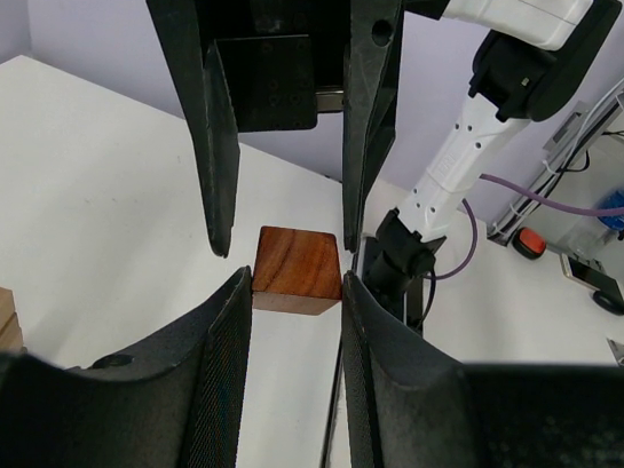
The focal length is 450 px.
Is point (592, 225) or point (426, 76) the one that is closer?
point (426, 76)

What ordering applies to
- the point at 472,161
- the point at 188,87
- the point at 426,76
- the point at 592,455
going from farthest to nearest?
the point at 426,76
the point at 472,161
the point at 188,87
the point at 592,455

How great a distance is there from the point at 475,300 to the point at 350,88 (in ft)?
2.339

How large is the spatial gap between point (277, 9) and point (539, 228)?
103.3cm

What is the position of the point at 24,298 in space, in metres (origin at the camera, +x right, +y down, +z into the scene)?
(-0.327, 0.073, 0.509)

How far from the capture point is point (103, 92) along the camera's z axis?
32.74 inches

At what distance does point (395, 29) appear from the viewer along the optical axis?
0.514 ft

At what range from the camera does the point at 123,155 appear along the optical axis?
2.405 feet

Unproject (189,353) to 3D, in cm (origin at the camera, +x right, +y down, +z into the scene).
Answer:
(-2.1, 2.0, 7.6)

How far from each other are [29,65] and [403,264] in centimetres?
75.7

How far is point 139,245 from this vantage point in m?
0.617

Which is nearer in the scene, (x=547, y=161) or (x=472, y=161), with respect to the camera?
(x=472, y=161)

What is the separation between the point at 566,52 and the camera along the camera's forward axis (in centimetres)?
40.7

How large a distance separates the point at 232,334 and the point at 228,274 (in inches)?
21.98

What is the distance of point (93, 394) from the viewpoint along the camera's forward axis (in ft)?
0.105

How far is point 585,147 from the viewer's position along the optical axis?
2.692 ft

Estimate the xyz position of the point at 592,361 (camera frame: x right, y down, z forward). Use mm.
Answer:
(499, 226, 791)

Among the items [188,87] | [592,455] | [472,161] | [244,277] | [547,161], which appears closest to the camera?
[592,455]

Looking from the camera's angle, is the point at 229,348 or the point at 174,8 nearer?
the point at 229,348

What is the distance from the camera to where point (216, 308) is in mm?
108

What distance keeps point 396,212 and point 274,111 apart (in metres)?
0.434

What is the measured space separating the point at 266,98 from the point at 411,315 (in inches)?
22.18

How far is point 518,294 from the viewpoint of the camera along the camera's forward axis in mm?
853
